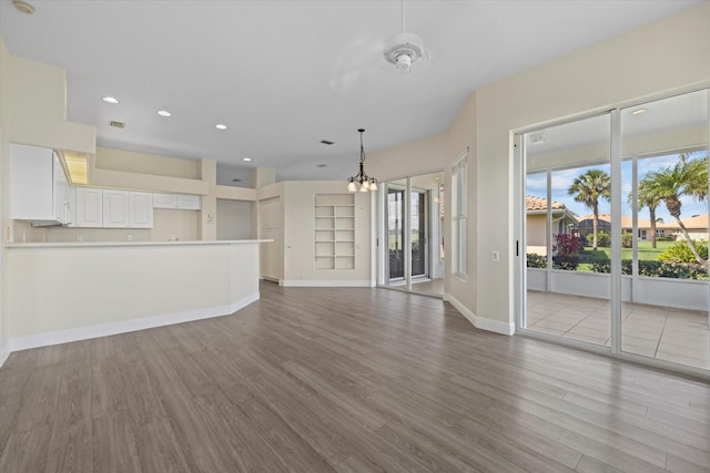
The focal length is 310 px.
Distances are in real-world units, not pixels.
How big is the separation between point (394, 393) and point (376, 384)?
191mm

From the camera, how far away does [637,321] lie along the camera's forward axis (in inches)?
153

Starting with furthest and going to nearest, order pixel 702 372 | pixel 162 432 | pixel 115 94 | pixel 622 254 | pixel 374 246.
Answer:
1. pixel 374 246
2. pixel 115 94
3. pixel 622 254
4. pixel 702 372
5. pixel 162 432

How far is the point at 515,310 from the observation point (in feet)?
12.5

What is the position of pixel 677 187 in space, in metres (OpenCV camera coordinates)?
(3.49, -0.53, 3.34)

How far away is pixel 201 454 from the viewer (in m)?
1.72

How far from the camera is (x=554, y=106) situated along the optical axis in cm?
338

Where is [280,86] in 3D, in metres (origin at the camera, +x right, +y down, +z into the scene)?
(-0.96, -1.93, 3.97)

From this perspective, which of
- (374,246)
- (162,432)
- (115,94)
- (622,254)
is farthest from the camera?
(374,246)

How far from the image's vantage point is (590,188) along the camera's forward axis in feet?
12.8

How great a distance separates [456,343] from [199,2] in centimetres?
407

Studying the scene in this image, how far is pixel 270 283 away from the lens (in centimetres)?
813

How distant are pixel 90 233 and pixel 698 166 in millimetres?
9574

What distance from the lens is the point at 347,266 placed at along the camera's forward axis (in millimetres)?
7707

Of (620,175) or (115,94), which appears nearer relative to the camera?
(620,175)

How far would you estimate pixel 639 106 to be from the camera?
3037 mm

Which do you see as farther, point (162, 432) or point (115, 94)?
point (115, 94)

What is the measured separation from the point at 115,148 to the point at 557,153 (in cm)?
834

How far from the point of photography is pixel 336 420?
204 centimetres

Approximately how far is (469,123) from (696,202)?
2546mm

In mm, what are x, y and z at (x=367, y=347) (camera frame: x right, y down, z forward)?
(140, 1216, 3381)

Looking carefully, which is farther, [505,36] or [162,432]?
[505,36]

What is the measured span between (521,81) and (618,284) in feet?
8.06
